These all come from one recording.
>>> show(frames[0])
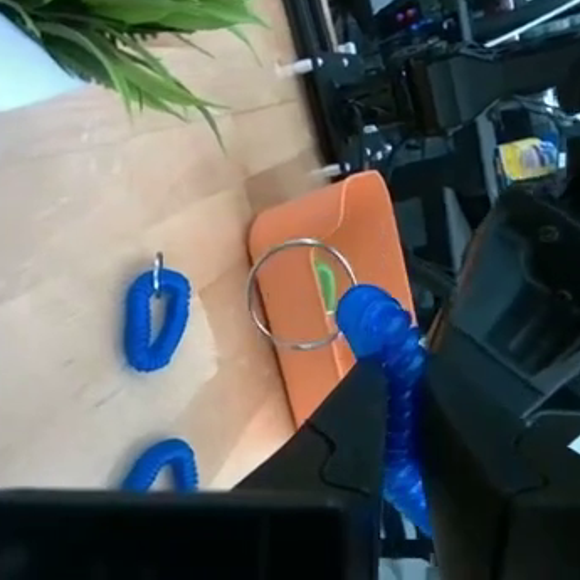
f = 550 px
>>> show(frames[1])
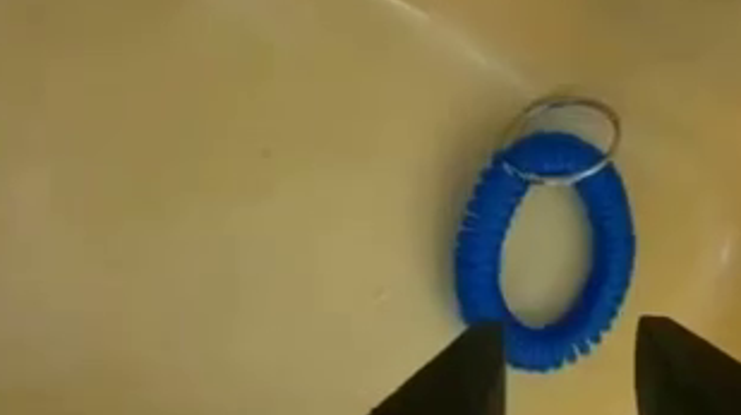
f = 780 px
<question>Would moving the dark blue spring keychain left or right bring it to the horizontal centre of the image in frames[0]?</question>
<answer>right</answer>
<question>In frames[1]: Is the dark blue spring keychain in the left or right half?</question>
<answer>right</answer>
